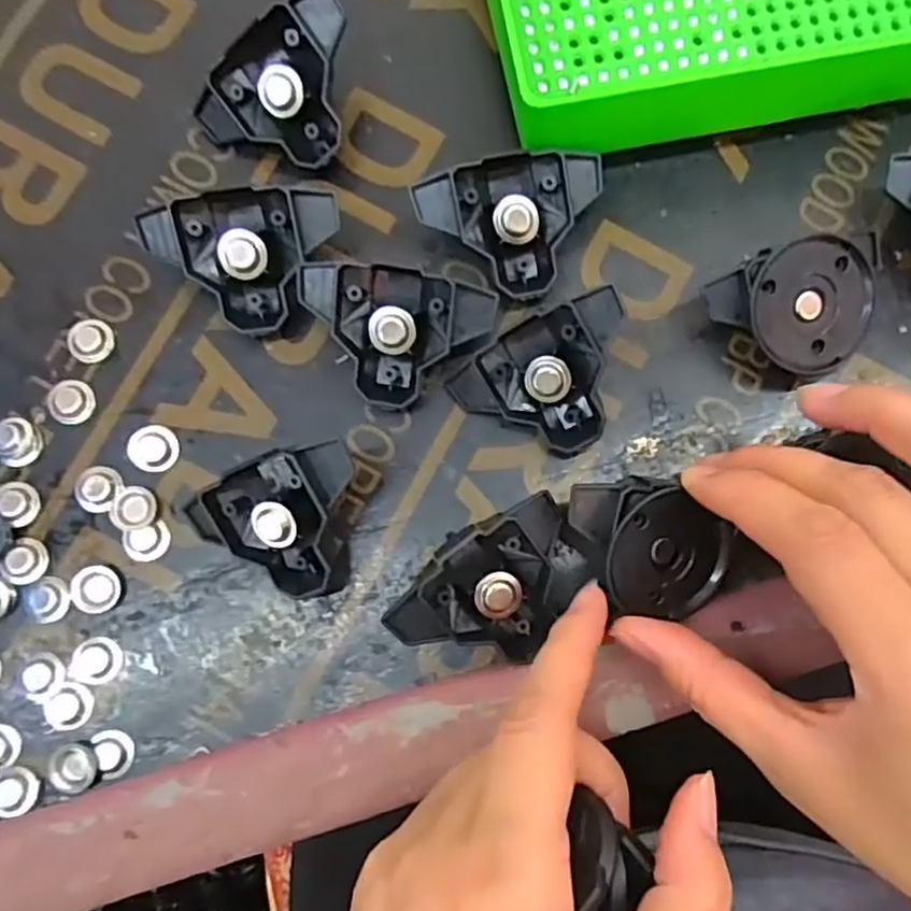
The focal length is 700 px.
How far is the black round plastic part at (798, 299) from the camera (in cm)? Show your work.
Edge pixels: (703, 295), (875, 295)
Physical span ≈ 5.7 cm
Span in the image = 875 - 703 = 172 px
Distance = focal length · physical span / span in the image = 700 · 5.7 / 172 = 23.2 cm
